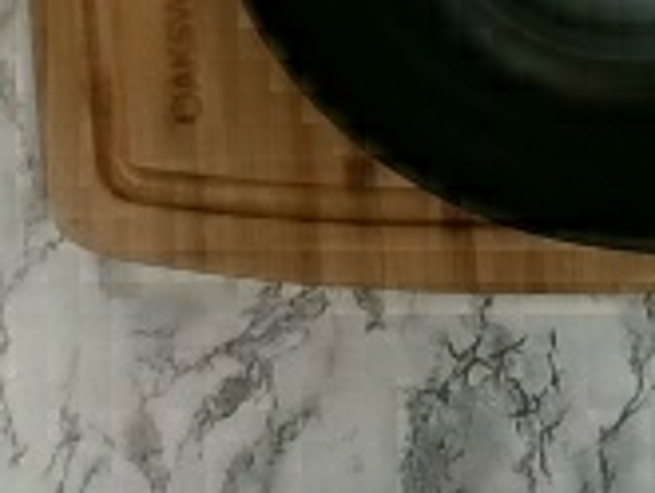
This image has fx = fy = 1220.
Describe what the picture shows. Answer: A dark, round object sits on a grooved wooden cutting board, which lies on a white surface with grey marble-like veins.
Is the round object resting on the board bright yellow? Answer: No, it's dark, nearly black.
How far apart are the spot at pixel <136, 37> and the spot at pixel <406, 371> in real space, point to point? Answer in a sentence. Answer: From the spot at pixel <136, 37> to the spot at pixel <406, 371> it is 109 mm.
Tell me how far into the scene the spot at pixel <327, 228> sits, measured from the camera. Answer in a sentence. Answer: From the lens, the spot at pixel <327, 228> is about 299 mm away.
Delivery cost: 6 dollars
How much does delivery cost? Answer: 6 dollars
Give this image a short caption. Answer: Wooden board on a marbled surface
